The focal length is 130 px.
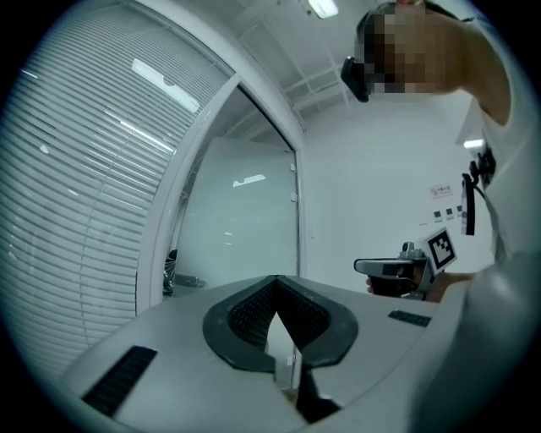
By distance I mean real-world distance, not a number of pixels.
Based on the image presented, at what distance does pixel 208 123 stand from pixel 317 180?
118.3 centimetres

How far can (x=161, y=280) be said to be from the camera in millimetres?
252

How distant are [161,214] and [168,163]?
158 mm

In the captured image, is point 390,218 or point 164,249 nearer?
point 164,249

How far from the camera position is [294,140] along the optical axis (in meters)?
1.217

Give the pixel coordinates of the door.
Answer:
(237,220)

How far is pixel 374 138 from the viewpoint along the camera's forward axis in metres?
1.048

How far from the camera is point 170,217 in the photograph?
30.4cm

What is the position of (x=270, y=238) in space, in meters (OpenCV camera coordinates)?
(-0.006, 0.133, 0.744)

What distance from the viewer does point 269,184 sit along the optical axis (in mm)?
814

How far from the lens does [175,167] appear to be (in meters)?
0.328

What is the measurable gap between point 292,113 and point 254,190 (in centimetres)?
151.0

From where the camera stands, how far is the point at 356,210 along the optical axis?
1005mm

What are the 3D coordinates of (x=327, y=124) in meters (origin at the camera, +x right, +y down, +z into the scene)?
(0.779, -1.276, 1.490)

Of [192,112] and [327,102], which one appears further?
[327,102]

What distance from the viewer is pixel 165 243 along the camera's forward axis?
0.281 metres

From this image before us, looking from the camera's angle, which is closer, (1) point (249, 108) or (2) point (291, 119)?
(1) point (249, 108)

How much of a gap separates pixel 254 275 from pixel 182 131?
2.237 feet
